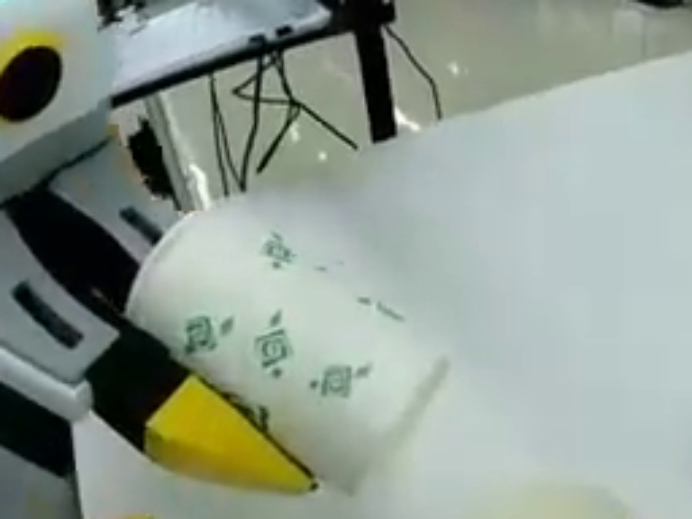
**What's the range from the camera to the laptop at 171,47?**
About 0.539 m.

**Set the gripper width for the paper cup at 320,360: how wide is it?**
About 0.042 m.

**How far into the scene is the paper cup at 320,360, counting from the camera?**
About 0.145 m.

